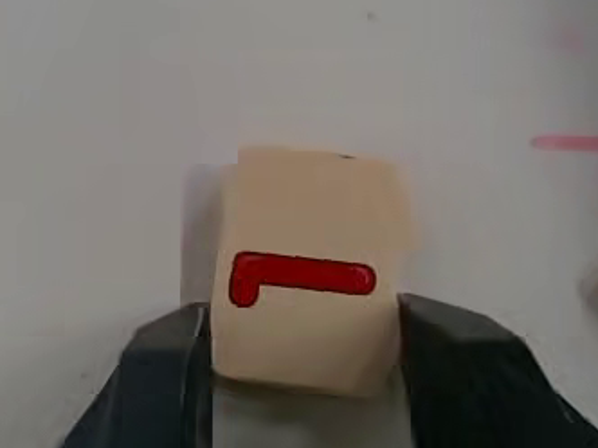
Q: If you measured from the camera, would the point at 453,171 or the point at 366,427 be closer?
A: The point at 366,427
Q: How far does the camera sit from the point at 555,2 in millimetres?
A: ~139 mm
Q: Distance of the point at 108,326 from the lens in millimetres?
A: ~101 mm
Q: Tell me how far into the scene the point at 348,184 sits, measured from the camera. I need it in millimetres.
A: ~109 mm
